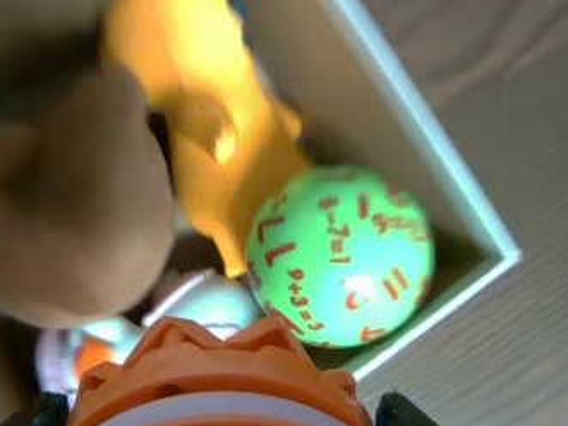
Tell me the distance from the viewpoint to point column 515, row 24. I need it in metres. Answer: 0.347 m
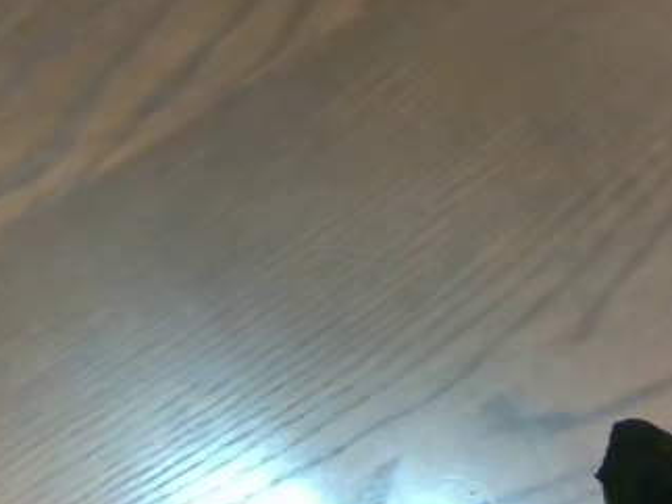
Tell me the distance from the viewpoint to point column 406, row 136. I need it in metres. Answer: 0.300 m
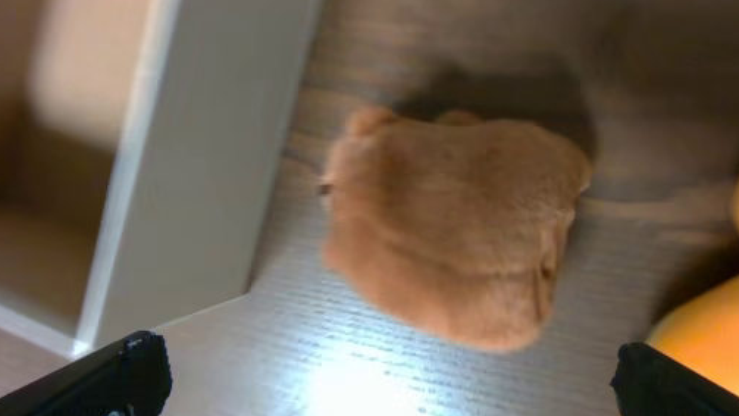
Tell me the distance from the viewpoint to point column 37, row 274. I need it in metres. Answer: 0.220 m
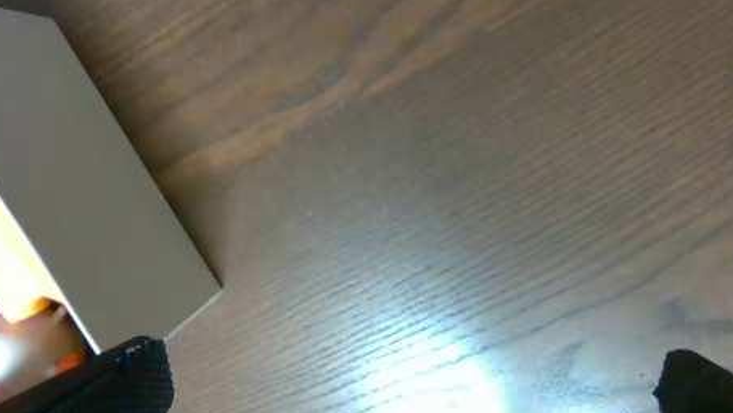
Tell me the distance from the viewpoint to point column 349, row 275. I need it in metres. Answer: 0.308 m
